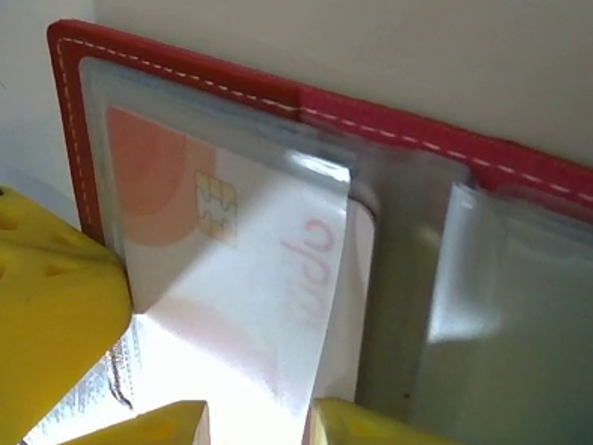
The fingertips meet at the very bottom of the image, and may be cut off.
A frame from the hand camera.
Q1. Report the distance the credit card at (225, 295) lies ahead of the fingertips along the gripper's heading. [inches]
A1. 0.6

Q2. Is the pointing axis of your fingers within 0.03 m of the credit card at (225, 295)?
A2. yes

